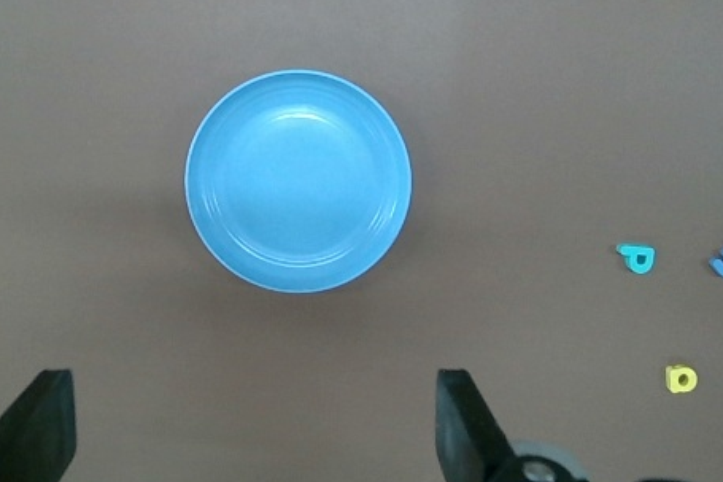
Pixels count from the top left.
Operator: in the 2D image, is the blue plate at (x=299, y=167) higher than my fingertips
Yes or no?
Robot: Yes
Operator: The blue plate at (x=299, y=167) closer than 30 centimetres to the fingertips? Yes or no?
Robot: No
